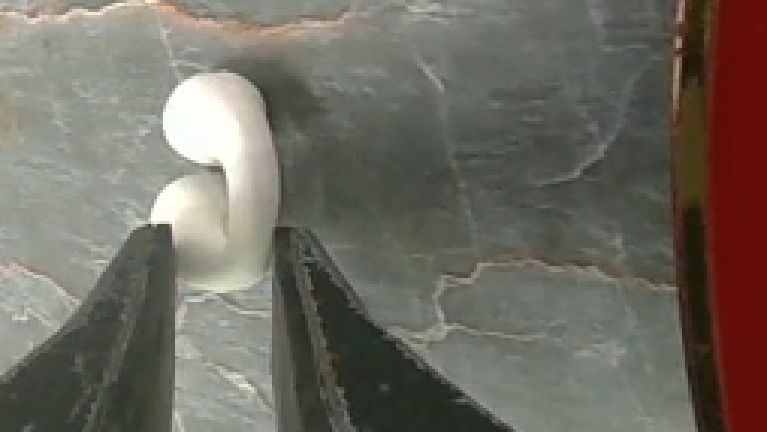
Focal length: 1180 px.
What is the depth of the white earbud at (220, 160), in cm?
15.2
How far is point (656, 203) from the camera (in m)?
0.124
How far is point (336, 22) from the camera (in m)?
0.143
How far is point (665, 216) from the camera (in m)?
0.124
